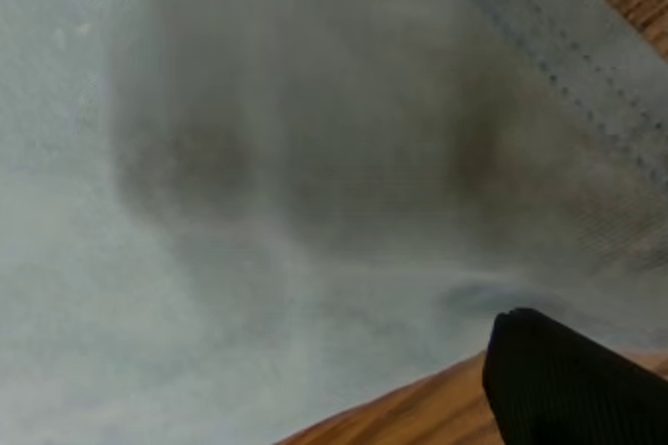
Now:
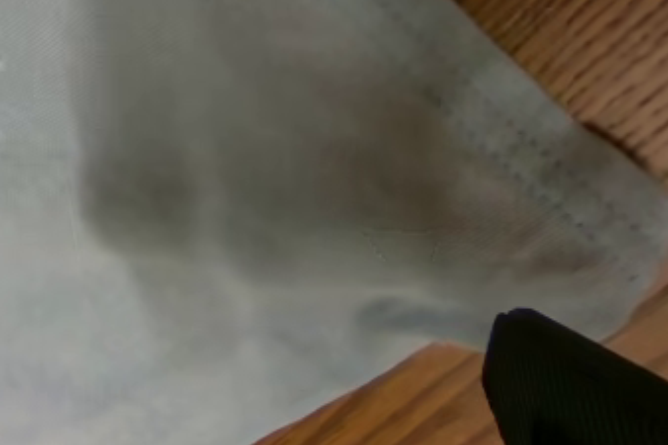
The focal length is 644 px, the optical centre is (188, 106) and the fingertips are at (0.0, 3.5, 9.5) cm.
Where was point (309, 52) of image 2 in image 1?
[413, 21]
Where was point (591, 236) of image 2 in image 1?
out of view
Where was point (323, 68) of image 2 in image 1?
[425, 38]
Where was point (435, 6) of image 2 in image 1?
out of view
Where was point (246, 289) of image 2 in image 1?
[315, 266]
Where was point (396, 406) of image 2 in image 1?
[477, 393]
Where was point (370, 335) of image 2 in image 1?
[457, 320]
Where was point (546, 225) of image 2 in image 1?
out of view
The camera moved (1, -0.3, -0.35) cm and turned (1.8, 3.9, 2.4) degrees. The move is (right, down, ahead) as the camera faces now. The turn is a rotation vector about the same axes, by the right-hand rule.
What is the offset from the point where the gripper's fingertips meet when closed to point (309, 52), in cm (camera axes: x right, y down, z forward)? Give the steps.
Match in image 1: (413, 21)
Lens distortion: small
With the camera's turn undone = (413, 21) rotated by (-1.8, -3.9, -2.4) degrees = (361, 35)
Parallax in x = 361 - 309 = 52 px
Pixels from centre = 361 - 188 = 173 px
Depth = (focal length * move right - pixels from centre * move ahead) / parallax = (644 * 1 - 173 * (-0.35)) / 52 = (644 - (-60.55)) / 52 = 704.55 / 52 = 13.5 cm
Right of the camera = (x - centre x) * depth / focal length = (309 - 188) * 13.5 / 644 = 2.5 cm
Down from the camera = (y - centre y) * depth / focal length = (52 - 106) * 13.5 / 644 = -1.1 cm
From the fingertips = (right, down, depth) - fingertips = (2.5, -1.1, 13.5) - (0.0, 3.5, 9.5) = (2.5, -4.6, 4.0) cm
Between the fingers? no
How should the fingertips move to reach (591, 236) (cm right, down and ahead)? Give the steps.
Match in image 1: out of view, so can't triangulate
Depth by eye ≈ 12.7 cm
Right of the camera ≈ 8.1 cm
Down from the camera ≈ 2.6 cm
From the fingertips = (right, down, depth) - fingertips = (8.1, 2.6, 12.7) - (0.0, 3.5, 9.5) = (8.1, -0.9, 3.2) cm
Between the fingers? no
